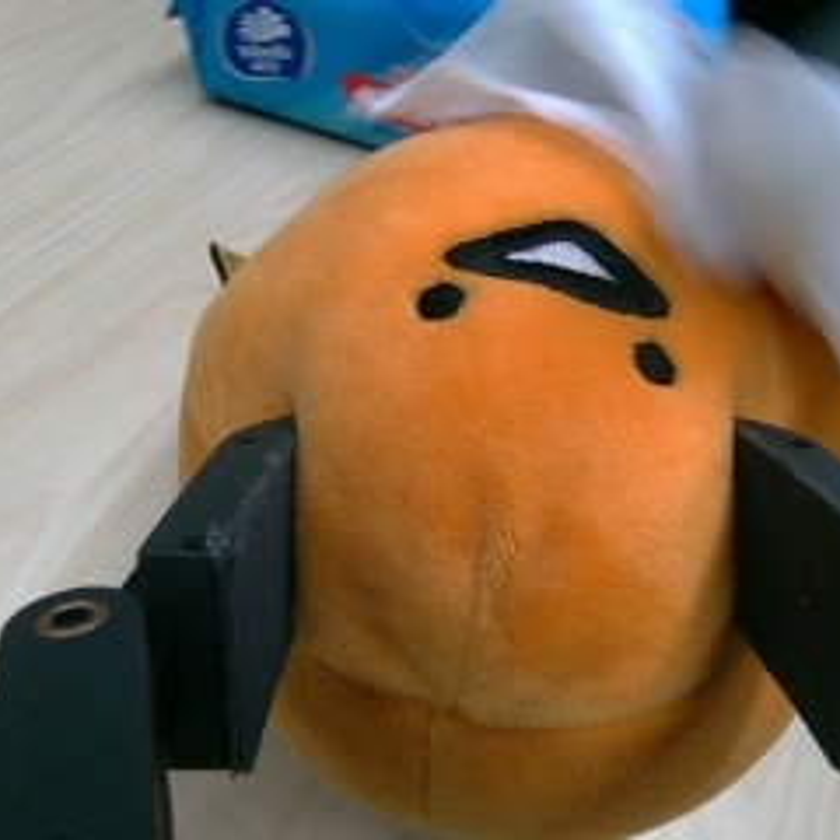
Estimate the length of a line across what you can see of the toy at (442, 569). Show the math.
Physical size ≈ 7.6 cm
Endpoints: (295, 747), (689, 274)
Size in the image = √((689 - 295)² + (747 - 274)²) = 616 px
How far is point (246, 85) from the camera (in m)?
0.288
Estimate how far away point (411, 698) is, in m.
0.084
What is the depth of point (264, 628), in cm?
7.7
